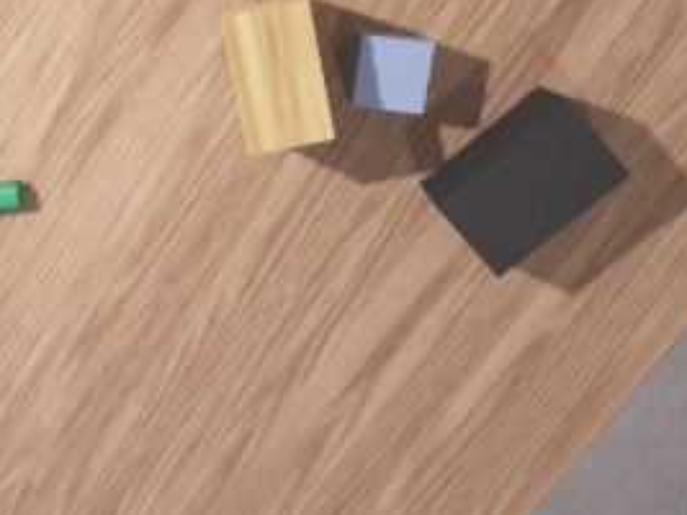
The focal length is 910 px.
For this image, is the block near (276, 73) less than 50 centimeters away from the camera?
Yes

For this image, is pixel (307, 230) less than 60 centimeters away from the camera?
Yes

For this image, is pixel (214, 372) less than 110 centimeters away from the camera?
Yes

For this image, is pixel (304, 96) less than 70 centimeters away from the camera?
Yes

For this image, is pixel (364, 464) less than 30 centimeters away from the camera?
No

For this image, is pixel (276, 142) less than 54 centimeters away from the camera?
Yes

